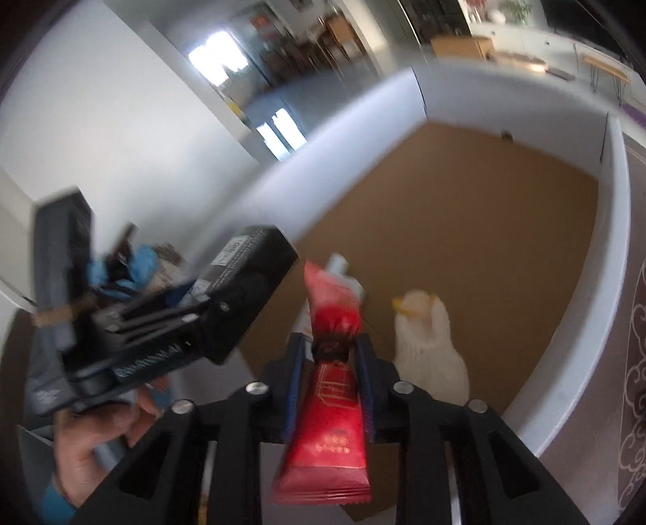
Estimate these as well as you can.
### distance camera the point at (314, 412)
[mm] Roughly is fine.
87 mm.

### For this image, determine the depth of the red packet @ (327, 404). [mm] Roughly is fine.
Roughly 89 mm.

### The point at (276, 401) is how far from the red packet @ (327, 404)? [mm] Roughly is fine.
22 mm

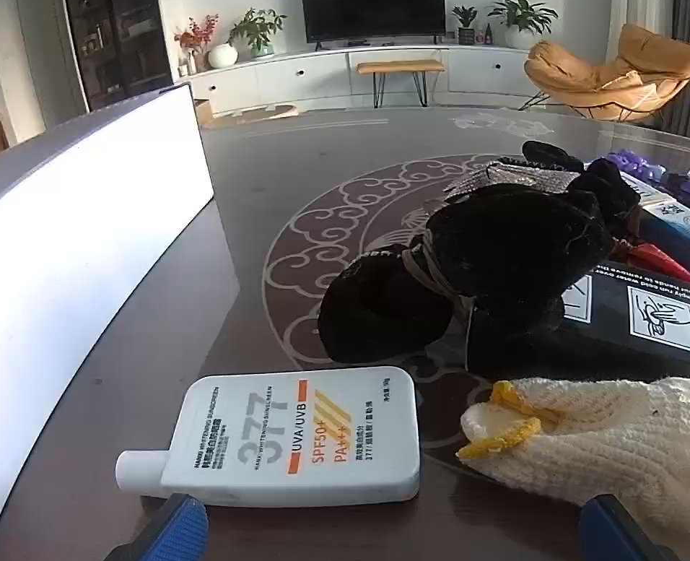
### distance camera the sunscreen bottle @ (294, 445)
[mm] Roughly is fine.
136 mm.

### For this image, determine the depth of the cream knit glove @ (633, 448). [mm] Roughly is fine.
Roughly 95 mm.

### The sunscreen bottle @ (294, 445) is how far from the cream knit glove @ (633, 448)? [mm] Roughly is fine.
104 mm

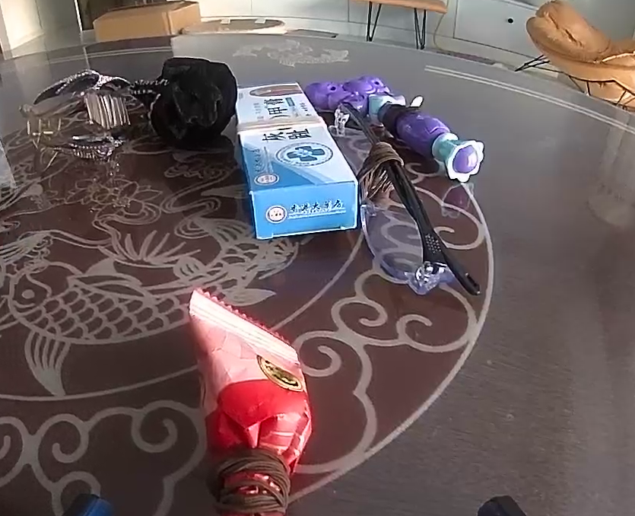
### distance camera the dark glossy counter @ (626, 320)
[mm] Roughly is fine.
169 mm.

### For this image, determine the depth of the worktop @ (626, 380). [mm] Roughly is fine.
Roughly 145 mm.

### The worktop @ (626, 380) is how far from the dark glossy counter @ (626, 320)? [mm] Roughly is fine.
35 mm

